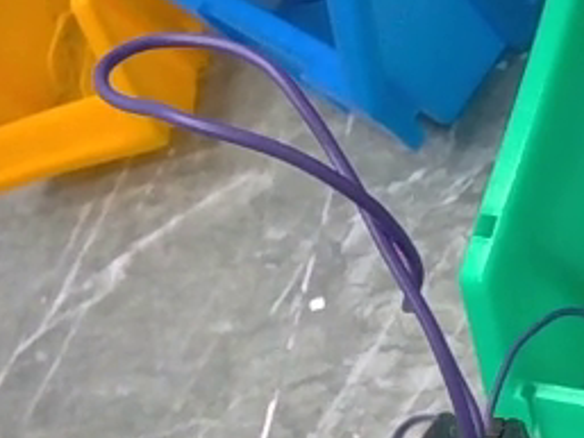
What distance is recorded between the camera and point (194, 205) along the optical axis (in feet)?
1.55

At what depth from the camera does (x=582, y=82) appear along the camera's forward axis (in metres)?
0.29

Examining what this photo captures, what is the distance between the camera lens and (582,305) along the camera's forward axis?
1.014 ft

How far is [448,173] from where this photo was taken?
392mm

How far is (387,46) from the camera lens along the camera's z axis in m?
0.35

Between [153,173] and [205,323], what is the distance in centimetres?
9.1

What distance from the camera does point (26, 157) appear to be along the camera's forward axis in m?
0.50

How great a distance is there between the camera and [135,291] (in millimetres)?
475

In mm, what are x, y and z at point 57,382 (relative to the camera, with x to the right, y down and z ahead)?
(-104, 76, 483)

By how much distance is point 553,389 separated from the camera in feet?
0.92

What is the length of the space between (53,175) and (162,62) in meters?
0.08

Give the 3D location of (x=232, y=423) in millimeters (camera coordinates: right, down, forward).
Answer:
(-23, 83, 410)

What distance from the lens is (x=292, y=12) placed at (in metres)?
0.47

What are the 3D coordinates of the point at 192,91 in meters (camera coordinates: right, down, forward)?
(-0.044, -0.059, 0.494)

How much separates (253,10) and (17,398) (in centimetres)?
21.9

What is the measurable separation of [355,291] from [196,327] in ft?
0.27
